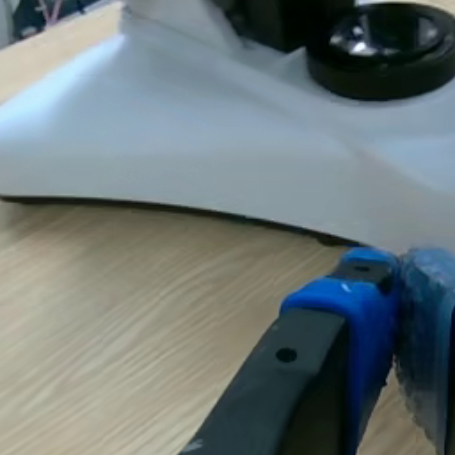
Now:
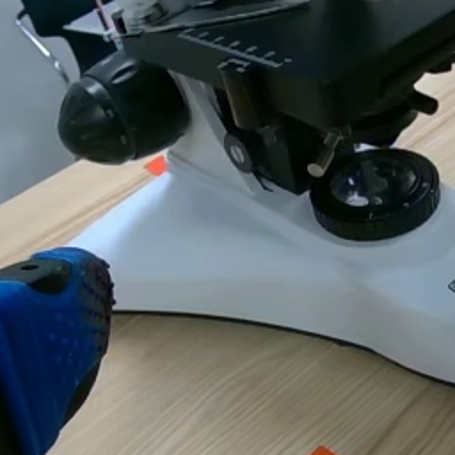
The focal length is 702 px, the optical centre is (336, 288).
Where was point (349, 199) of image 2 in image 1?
[354, 50]
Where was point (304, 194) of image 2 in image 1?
[295, 52]
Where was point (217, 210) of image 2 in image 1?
[182, 72]
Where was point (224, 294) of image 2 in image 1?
[187, 173]
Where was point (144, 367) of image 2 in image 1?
[82, 265]
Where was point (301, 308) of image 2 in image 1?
[283, 191]
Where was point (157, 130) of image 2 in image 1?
out of view
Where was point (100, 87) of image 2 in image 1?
out of view
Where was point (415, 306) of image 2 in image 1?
[433, 182]
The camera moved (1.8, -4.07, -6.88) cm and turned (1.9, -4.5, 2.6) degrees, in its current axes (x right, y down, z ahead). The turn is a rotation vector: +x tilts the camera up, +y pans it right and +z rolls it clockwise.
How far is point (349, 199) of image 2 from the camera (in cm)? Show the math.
Same point in image 1: (354, 50)
Lens distortion: small
Without the rotation = (354, 50) rotated by (-1.9, 4.5, -2.6) degrees = (399, 73)
Shift in y = 73 - 199 = -126 px
Pixels from centre = 73 - 288 = -215 px
Depth = (focal length * move down - pixels from centre * move ahead) / shift = (702 * (-4.07) - (-215) * (-6.88)) / (-126) = (-2857.14 - 1479.2) / (-126) = -4336.34 / (-126) = 34.4 cm
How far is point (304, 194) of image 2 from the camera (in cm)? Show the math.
Same point in image 1: (295, 52)
Lens distortion: small
Without the rotation = (295, 52) rotated by (-1.9, 4.5, -2.6) degrees = (340, 79)
Shift in y = 79 - 194 = -115 px
Pixels from centre = 79 - 288 = -209 px
Depth = (focal length * move down - pixels from centre * move ahead) / shift = (702 * (-4.07) - (-209) * (-6.88)) / (-115) = (-2857.14 - 1437.92) / (-115) = -4295.06 / (-115) = 37.3 cm
